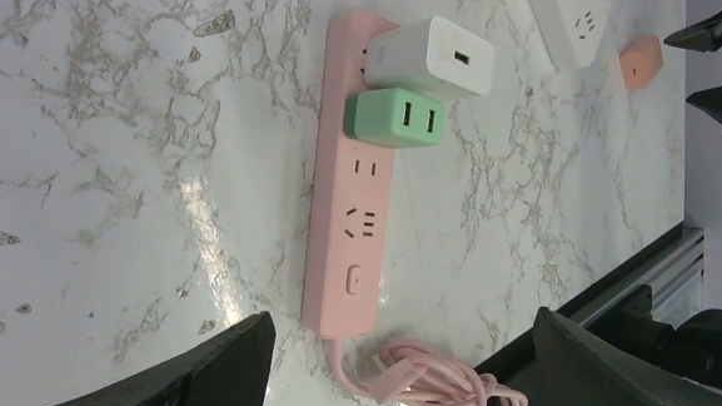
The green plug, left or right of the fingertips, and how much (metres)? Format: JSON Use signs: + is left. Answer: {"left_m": 0.004}
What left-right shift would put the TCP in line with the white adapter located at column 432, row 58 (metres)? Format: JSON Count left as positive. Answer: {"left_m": -0.015}
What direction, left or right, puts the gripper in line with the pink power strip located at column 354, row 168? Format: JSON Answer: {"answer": "left"}
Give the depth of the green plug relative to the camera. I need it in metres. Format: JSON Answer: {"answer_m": 0.263}
